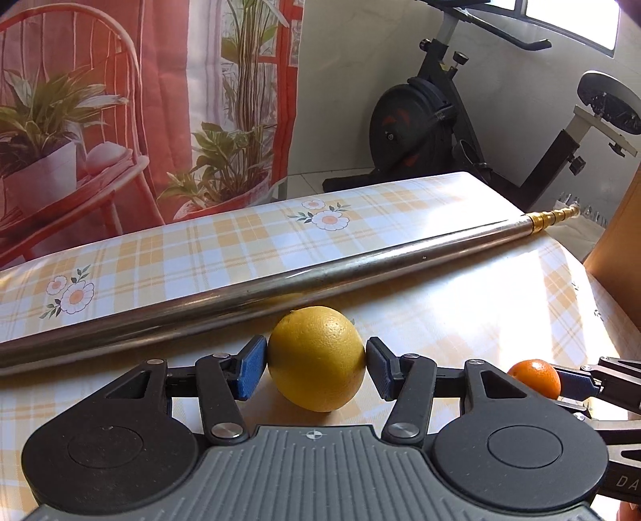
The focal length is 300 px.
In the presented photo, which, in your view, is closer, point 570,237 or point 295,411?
point 295,411

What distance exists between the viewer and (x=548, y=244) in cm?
33.3

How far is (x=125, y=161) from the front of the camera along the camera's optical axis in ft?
1.47

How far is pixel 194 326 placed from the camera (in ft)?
0.61

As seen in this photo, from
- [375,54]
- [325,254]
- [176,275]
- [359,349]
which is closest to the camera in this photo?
[359,349]

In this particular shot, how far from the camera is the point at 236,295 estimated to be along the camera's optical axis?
195 mm

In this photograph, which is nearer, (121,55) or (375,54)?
(121,55)

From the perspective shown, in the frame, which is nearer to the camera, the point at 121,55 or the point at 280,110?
the point at 121,55

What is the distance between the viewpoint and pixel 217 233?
28.6 centimetres

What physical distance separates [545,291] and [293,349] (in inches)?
11.76

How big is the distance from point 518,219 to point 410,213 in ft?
0.49

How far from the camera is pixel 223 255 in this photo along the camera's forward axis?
263 millimetres

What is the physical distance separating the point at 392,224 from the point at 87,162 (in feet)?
1.61

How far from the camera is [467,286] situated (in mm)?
258

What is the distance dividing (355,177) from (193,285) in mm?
1217

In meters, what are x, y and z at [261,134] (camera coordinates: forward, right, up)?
(0.735, -0.144, 0.369)

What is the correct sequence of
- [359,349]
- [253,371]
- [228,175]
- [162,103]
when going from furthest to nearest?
[228,175]
[162,103]
[359,349]
[253,371]

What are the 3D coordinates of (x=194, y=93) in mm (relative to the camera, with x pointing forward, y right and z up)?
(505, -251, 369)

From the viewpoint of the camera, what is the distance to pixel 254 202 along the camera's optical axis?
83.3cm

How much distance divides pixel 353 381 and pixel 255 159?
2.455 feet

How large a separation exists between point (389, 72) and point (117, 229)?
1.27 metres

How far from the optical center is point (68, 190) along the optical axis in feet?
1.17

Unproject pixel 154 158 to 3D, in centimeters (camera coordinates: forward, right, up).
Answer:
(51.3, -32.4, 22.9)
